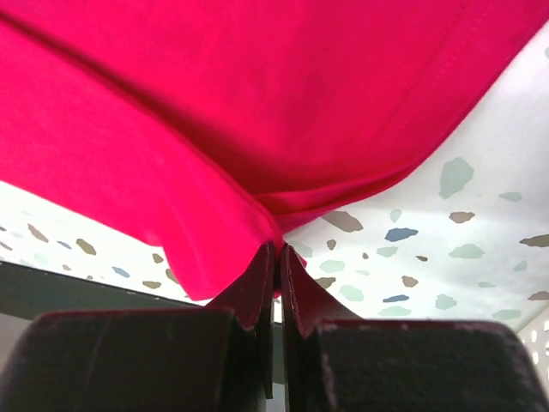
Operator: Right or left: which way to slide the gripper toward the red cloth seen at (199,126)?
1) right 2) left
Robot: 2
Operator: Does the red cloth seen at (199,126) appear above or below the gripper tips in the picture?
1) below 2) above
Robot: 2
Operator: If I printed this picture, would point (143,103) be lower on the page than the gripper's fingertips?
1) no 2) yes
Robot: 1
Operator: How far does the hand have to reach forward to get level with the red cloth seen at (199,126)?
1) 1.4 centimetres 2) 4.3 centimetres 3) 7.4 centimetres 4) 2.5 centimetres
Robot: 2
